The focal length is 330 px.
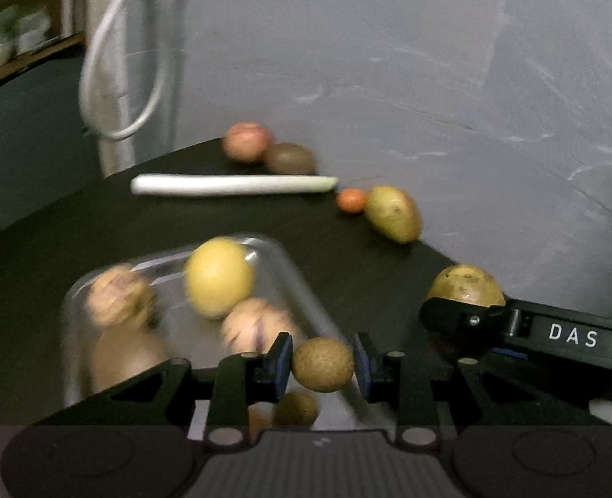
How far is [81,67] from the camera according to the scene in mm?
701

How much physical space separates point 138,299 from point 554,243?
1.210ft

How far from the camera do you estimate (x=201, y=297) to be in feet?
0.75

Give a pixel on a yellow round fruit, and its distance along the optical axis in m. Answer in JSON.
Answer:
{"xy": [218, 277], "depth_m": 0.226}

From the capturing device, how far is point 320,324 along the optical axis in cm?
24.5

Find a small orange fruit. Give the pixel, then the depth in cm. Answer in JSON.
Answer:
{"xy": [351, 199], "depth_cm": 37.1}

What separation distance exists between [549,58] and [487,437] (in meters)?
0.30

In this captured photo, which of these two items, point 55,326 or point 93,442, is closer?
point 93,442

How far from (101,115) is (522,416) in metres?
0.78

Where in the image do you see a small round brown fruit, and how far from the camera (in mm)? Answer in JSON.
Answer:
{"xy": [323, 364], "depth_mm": 133}

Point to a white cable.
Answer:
(90,63)

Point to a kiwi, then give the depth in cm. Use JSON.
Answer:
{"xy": [291, 157], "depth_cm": 39.8}

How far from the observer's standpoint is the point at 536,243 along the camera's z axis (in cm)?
27.4

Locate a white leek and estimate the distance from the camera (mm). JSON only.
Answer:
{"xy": [231, 184], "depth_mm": 374}

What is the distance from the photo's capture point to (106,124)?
0.58 metres

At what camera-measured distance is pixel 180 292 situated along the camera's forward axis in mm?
270

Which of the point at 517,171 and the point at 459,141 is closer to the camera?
the point at 517,171

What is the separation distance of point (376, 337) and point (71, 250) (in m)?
0.32

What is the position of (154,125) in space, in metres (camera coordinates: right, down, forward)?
(-0.340, -0.278, 0.651)

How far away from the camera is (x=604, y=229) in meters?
0.21

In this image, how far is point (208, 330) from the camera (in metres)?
0.25

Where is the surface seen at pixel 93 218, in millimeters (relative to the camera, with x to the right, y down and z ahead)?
(-252, -39, 332)

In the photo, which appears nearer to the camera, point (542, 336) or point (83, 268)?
point (542, 336)
